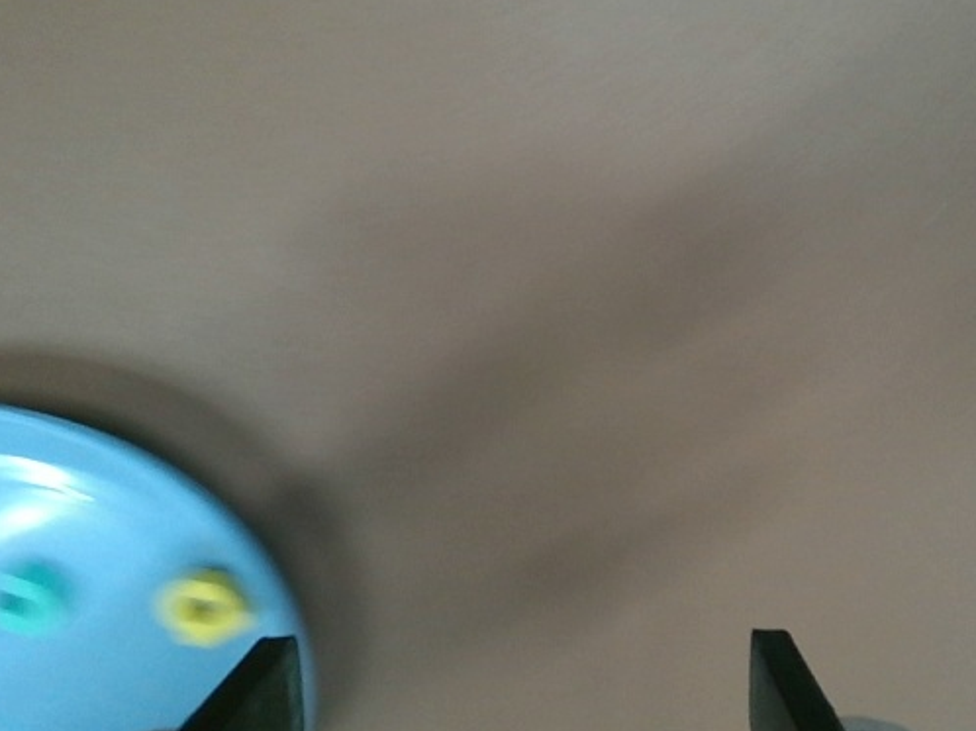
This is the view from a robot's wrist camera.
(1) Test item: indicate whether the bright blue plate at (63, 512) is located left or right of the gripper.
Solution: left
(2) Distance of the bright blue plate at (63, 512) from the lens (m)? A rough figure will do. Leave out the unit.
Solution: 0.26
